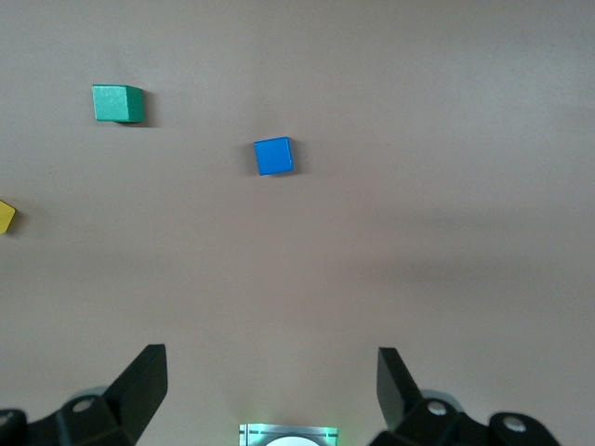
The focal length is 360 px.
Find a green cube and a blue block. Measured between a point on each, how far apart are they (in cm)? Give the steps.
Green cube: at (118, 102), depth ≈ 50.1 cm
Blue block: at (273, 152), depth ≈ 52.1 cm
Difference in the image plane ≈ 22.7 cm
Depth difference = 52.1 - 50.1 = 2.0 cm
Distance = √(difference in the image plane² + depth difference²) = √(22.7² + 2.0²) = 22.8 cm
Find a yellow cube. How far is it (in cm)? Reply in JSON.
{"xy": [6, 213], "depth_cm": 58.0}
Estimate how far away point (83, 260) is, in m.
0.616
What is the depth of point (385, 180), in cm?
58.0
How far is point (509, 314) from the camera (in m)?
0.637
